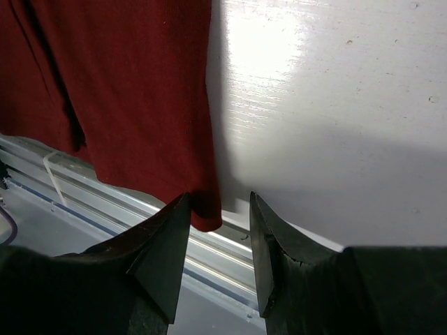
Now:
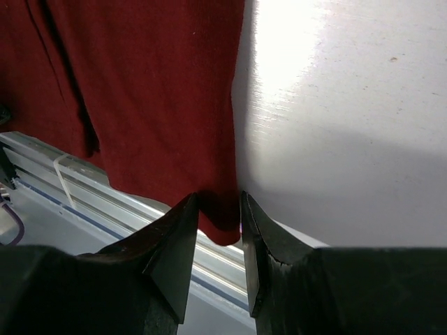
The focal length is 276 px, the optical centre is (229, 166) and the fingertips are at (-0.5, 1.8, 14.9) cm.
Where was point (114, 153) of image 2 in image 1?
[100, 147]
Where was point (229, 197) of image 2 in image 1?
[210, 184]
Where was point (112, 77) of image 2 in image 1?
[95, 70]
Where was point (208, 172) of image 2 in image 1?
[187, 160]
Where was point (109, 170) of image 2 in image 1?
[96, 164]
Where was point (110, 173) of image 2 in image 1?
[97, 166]
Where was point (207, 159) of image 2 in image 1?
[187, 147]
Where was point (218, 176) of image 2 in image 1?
[196, 163]
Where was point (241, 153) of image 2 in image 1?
[219, 141]
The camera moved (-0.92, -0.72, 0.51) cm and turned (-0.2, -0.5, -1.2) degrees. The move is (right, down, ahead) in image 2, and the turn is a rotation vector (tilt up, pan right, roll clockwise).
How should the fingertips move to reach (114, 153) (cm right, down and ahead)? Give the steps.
In image 1: (100, 147)
Lens distortion: small
Without the rotation = (100, 147) rotated by (0.2, 0.5, 1.2) degrees = (103, 143)
Parallax in x = 103 − 114 = -11 px
Pixels from centre = 103 − 229 = -126 px
Depth = (focal length × move right − pixels from centre × move ahead) ÷ parallax = (276 × (-0.92) − (-126) × 0.51) ÷ (-11) = (-253.92 − (-64.26)) ÷ (-11) = -189.66 ÷ (-11) = 17.2 cm
Right of the camera = (x − centre x) × depth ÷ focal length = (114 − 229) × 17.2 ÷ 276 = -7.2 cm
Down from the camera = (y − centre y) × depth ÷ focal length = (153 − 166) × 17.2 ÷ 276 = -0.8 cm
Offset = (right, down, depth) − fingertips = (-7.2, -0.8, 17.2) − (-0.5, 1.8, 14.9) = (-6.7, -2.6, 2.3) cm
Would the fingertips close on that exact spot? no
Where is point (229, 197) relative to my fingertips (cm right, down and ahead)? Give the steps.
In image 1: (210, 184)
Lens distortion: small
Without the rotation = (210, 184) rotated by (0.2, 0.5, 1.2) degrees = (212, 183)
Parallax in x = 212 − 229 = -17 px
Pixels from centre = 212 − 229 = -17 px
Depth = (focal length × move right − pixels from centre × move ahead) ÷ parallax = (276 × (-0.92) − (-17) × 0.51) ÷ (-17) = (-253.92 − (-8.67)) ÷ (-17) = -245.25 ÷ (-17) = 14.4 cm
Right of the camera = (x − centre x) × depth ÷ focal length = (229 − 229) × 14.4 ÷ 276 = 0.0 cm
Down from the camera = (y − centre y) × depth ÷ focal length = (197 − 166) × 14.4 ÷ 276 = 1.6 cm
Offset = (right, down, depth) − fingertips = (0.0, 1.6, 14.4) − (-0.5, 1.8, 14.9) = (0.5, -0.2, -0.5) cm
Would the fingertips close on that exact spot? yes
